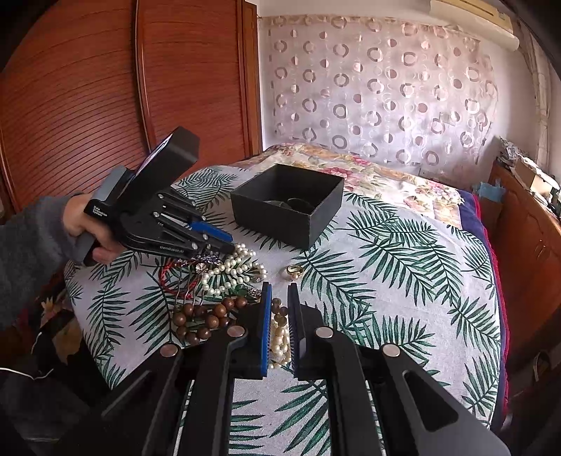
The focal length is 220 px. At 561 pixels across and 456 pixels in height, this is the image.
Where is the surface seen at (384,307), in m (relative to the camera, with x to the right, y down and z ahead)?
(0.115, 0.078, 0.208)

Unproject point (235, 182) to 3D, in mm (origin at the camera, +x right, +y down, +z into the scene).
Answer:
(-98, -122, 465)

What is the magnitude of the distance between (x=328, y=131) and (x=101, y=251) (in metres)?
2.205

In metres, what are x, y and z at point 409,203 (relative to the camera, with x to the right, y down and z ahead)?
(0.644, -0.164, 0.927)

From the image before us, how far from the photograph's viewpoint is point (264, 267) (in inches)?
10.49

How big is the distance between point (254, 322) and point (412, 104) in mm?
2130

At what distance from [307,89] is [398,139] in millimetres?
1021

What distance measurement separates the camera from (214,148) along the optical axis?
46.33 inches

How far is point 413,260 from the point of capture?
0.257 meters

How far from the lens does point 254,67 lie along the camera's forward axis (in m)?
1.749

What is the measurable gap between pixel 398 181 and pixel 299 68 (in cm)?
155.3

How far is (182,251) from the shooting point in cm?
20.1

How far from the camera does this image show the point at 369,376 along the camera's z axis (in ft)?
0.211

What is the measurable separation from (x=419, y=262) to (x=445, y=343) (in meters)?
0.124

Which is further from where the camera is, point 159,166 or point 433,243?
point 433,243

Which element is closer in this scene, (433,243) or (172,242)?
(172,242)

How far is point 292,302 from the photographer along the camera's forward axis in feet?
0.338

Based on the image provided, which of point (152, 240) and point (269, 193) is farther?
point (269, 193)

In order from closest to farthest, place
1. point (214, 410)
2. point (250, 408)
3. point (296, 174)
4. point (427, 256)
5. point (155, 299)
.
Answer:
1. point (214, 410)
2. point (250, 408)
3. point (155, 299)
4. point (427, 256)
5. point (296, 174)

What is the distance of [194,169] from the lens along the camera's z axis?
1.093 metres

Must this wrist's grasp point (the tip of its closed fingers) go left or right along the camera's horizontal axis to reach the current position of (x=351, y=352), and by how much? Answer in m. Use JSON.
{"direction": "right", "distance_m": 0.025}

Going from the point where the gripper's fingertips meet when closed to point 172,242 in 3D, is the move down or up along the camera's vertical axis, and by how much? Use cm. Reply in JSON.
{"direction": "up", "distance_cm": 3.1}

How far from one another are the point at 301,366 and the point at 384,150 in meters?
2.176

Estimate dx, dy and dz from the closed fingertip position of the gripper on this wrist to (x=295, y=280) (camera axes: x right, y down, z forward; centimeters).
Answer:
(1.7, 1.4, 11.8)

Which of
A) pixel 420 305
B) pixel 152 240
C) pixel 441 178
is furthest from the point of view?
pixel 441 178

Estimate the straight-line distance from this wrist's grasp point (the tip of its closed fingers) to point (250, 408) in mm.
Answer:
111

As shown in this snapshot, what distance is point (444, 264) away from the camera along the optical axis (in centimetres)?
24.4
